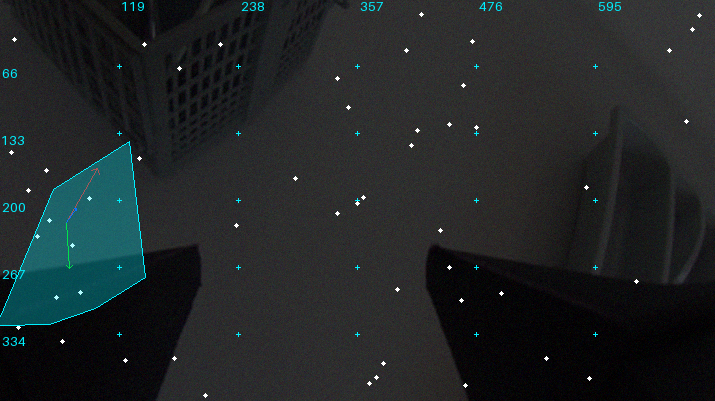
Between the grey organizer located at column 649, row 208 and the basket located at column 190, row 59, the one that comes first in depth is the basket.
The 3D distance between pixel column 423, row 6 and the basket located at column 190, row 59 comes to 28.4 centimeters.
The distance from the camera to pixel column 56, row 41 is 16.9 centimeters.
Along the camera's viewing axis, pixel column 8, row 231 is 17.7 centimeters out.
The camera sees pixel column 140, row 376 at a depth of 7.5 centimeters.
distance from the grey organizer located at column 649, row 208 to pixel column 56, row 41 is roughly 46.5 centimeters
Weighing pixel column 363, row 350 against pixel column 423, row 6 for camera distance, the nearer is pixel column 363, row 350.
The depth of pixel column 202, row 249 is 21.8 centimeters.
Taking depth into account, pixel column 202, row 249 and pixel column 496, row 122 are 24.9 centimeters apart.
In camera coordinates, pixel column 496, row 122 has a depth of 33.3 centimeters.
